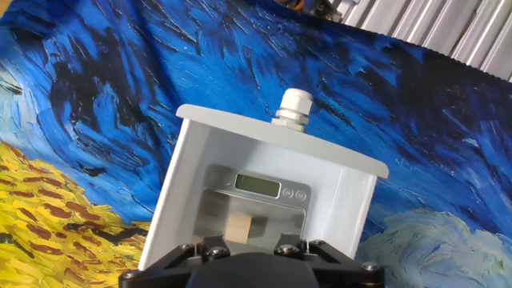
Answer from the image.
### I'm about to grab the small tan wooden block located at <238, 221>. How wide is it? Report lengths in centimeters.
about 2.0 cm

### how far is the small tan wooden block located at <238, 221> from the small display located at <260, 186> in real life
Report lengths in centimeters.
about 3.8 cm

